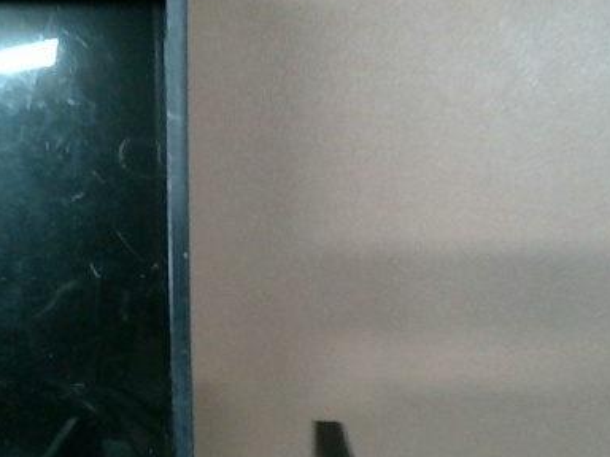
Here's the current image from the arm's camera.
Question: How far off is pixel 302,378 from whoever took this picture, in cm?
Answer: 22.9

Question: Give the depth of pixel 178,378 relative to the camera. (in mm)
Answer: 154

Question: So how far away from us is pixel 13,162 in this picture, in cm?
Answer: 20.7

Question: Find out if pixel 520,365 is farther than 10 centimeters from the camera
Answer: yes

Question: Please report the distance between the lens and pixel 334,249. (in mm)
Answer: 226

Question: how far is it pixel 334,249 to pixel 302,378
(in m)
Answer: 0.049

